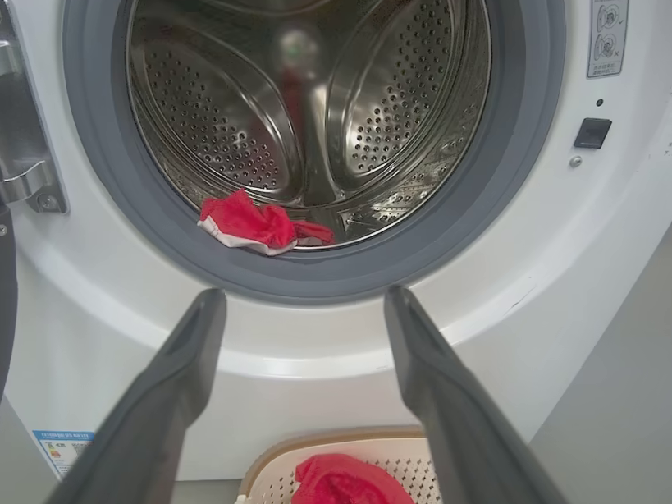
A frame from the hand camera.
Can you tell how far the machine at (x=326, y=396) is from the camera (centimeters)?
That's 41.5 centimeters.
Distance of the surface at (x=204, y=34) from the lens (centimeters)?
About 51.6 centimeters from the camera.
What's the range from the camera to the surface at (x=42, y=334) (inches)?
Around 12.9 inches.
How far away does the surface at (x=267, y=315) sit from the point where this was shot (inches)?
Estimated at 14.6 inches.
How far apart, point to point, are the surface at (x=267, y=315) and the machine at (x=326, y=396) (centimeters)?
Straight line: 11.1 centimeters.
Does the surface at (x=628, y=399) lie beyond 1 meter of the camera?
No.
